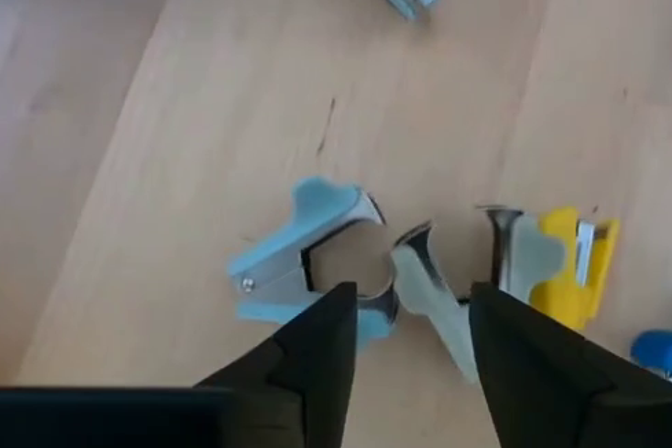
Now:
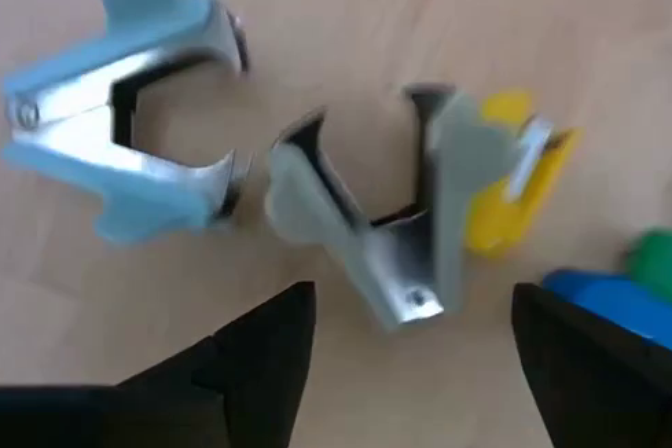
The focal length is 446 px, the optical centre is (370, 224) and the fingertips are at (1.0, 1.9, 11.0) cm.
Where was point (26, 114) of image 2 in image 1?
[246, 284]
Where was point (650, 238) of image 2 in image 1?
out of view
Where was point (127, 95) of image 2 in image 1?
[306, 256]
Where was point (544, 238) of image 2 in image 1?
[626, 307]
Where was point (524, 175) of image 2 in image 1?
[584, 263]
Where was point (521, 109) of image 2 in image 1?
[572, 217]
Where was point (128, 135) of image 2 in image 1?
[312, 283]
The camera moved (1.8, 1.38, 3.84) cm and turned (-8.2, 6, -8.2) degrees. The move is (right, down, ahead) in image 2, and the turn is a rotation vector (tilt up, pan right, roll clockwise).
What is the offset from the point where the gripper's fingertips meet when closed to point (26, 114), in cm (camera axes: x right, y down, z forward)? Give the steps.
Match in image 1: (246, 284)
Lens distortion: small
With the camera's turn undone = (246, 284) rotated by (8.2, -6, 8.2) degrees = (192, 199)
Disparity in x = 192 - 26 = 166 px
Pixels from centre = 192 - 370 = -178 px
Depth = (focal length * move right - pixels from centre * move ahead) / disparity = (446 * 1.8 - (-178) * 3.84) / 166 = (802.8 - (-683.52)) / 166 = 1486.32 / 166 = 9.0 cm
Right of the camera = (x - centre x) * depth / focal length = (26 - 370) * 9.0 / 446 = -6.9 cm
Down from the camera = (y - centre y) * depth / focal length = (114 - 224) * 9.0 / 446 = -2.2 cm
Offset = (right, down, depth) - fingertips = (-6.9, -2.2, 9.0) - (1.0, 1.9, 11.0) = (-7.9, -4.1, -2.0) cm
If I closed now, would that point be between the fingertips? no
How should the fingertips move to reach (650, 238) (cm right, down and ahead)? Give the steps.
Match in image 1: out of view, so can't triangulate
Depth by eye ~ 11.7 cm
Right of the camera = (x - centre x) * depth / focal length = (650 - 370) * 11.7 / 446 = 7.3 cm
Down from the camera = (y - centre y) * depth / focal length = (238 - 224) * 11.7 / 446 = 0.4 cm
Offset = (right, down, depth) - fingertips = (7.3, 0.4, 11.7) - (1.0, 1.9, 11.0) = (6.3, -1.5, 0.7) cm
If I closed now, would that point be between the fingertips? no
